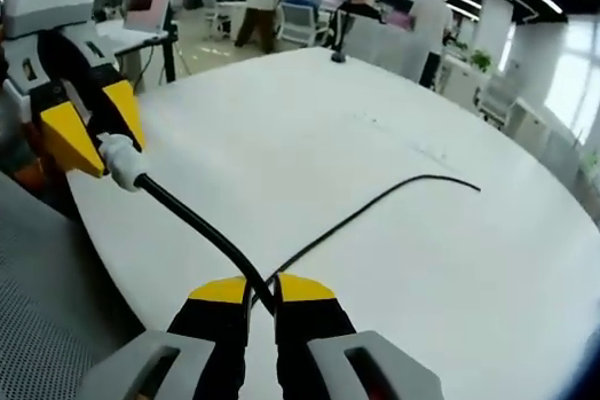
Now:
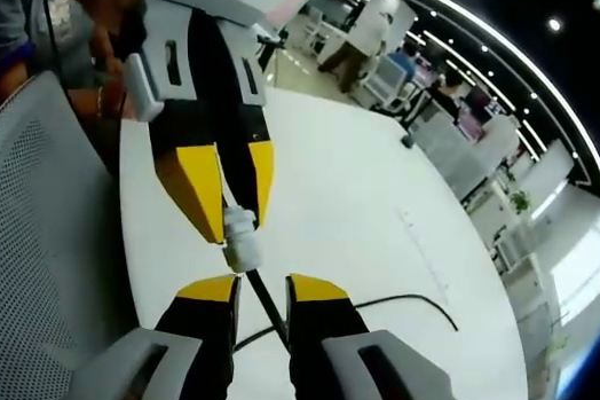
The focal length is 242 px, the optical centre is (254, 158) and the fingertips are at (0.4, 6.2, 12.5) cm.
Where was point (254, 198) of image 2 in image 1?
[125, 127]
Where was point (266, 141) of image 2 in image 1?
[119, 82]
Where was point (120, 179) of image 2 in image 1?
[82, 217]
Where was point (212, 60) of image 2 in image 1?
[62, 55]
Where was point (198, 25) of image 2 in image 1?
[45, 40]
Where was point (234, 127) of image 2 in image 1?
[90, 86]
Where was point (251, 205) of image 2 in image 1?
[122, 132]
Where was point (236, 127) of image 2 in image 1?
[91, 86]
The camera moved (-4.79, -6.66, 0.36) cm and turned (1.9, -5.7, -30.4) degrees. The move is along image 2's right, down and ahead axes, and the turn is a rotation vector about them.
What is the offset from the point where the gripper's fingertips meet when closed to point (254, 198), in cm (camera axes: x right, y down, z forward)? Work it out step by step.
Match in image 1: (125, 127)
Lens distortion: too large to triangulate
Estimated depth ≈ 13.2 cm
Right of the camera = (x − centre x) × depth ÷ focal length = (254 − 254) × 13.2 ÷ 242 = 0.0 cm
Down from the camera = (y − centre y) × depth ÷ focal length = (198 − 158) × 13.2 ÷ 242 = 2.2 cm
From the fingertips = (right, down, depth) − fingertips = (0.0, 2.2, 13.2) − (0.4, 6.2, 12.5) = (-0.4, -4.0, 0.7) cm
Between the fingers? no
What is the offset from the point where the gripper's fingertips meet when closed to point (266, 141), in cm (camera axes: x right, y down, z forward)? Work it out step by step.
Match in image 1: (119, 82)
Lens distortion: too large to triangulate
Estimated depth ≈ 14.4 cm
Right of the camera = (x − centre x) × depth ÷ focal length = (266 − 254) × 14.4 ÷ 242 = 0.7 cm
Down from the camera = (y − centre y) × depth ÷ focal length = (141 − 158) × 14.4 ÷ 242 = -1.0 cm
From the fingertips = (right, down, depth) − fingertips = (0.7, -1.0, 14.4) − (0.4, 6.2, 12.5) = (0.3, -7.2, 1.9) cm
Between the fingers? no
